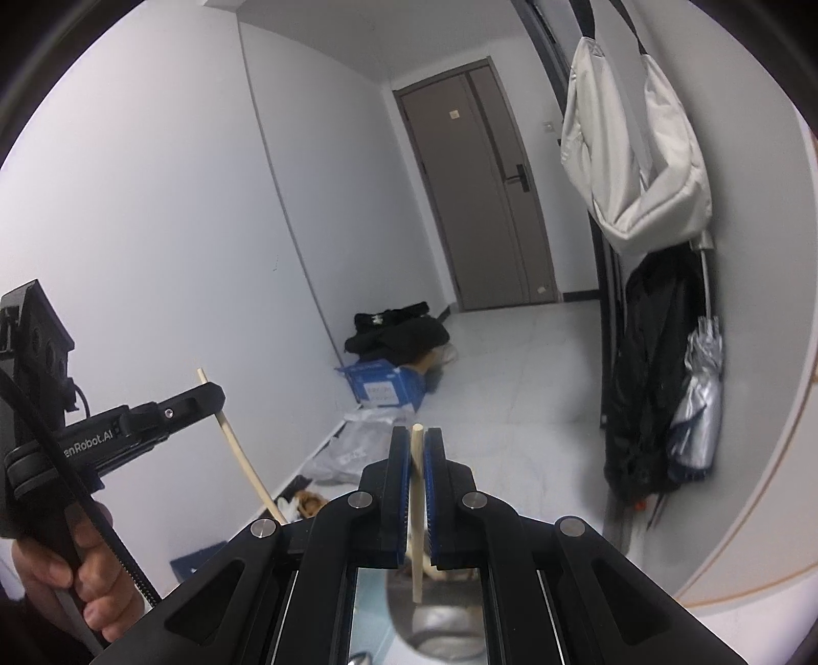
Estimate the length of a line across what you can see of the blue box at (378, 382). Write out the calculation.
Actual size: about 38.6 cm
Endpoints: (348, 380), (425, 387)
Size in pixels = sqrt((425 - 348)^2 + (387 - 380)^2) = 77 px
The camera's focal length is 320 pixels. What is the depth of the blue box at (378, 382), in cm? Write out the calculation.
Depth = focal length * actual size / size in pixels = 320 * 38.6 / 77 = 160.4 cm
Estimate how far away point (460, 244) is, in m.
2.434
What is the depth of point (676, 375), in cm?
32.4
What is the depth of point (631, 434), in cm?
40.6
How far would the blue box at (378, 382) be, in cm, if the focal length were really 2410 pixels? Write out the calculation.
Depth = focal length * actual size / size in pixels = 2410 * 38.6 / 77 = 1208.1 cm
